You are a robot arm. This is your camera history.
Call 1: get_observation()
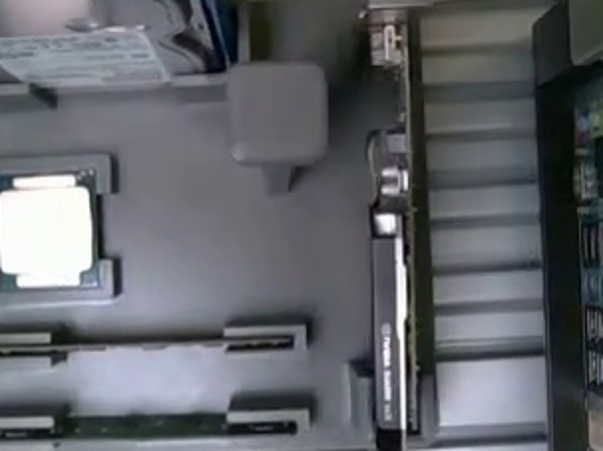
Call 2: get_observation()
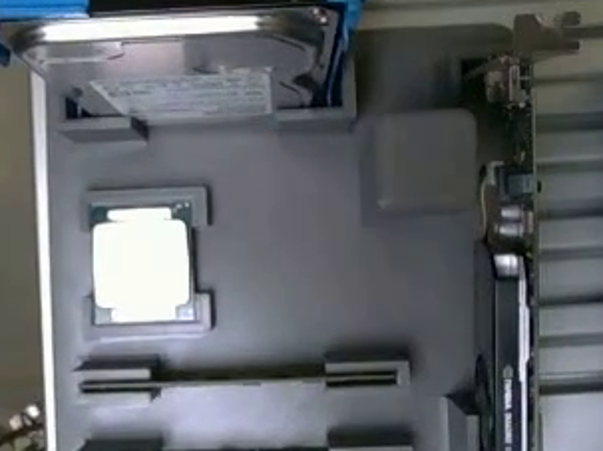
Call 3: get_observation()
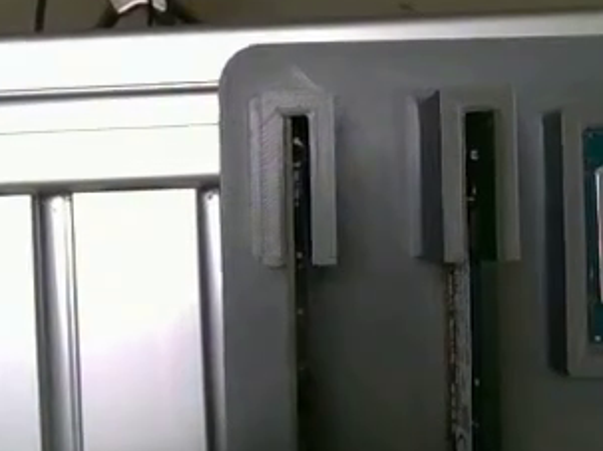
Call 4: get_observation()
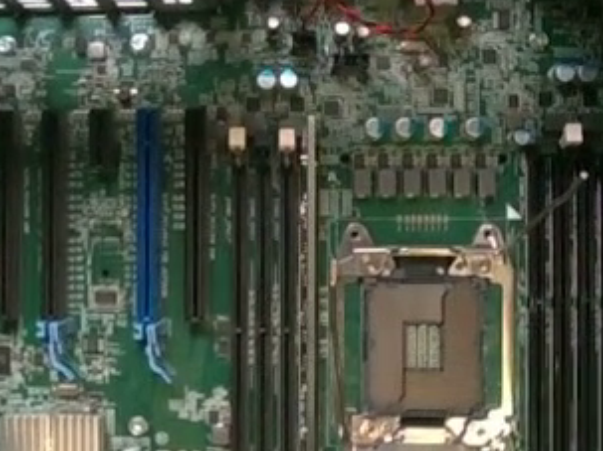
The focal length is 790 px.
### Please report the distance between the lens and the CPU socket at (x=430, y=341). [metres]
0.336 m

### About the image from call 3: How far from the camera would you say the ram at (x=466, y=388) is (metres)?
0.170 m

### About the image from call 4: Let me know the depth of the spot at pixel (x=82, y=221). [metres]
0.334 m

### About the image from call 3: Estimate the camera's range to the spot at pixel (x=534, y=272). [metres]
0.179 m

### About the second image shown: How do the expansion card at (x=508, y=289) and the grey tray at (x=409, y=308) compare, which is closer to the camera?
the expansion card

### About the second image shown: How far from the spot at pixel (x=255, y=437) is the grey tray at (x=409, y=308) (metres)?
0.091 m

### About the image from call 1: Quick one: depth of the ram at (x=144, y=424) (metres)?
0.347 m

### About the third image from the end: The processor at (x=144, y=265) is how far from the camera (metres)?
0.343 m

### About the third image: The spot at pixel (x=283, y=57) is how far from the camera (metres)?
0.178 m

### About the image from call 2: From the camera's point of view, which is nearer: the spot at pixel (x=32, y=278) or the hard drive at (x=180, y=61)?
the hard drive at (x=180, y=61)

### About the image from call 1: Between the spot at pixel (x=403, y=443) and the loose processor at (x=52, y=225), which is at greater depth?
the loose processor at (x=52, y=225)

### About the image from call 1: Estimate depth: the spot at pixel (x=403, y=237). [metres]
0.283 m

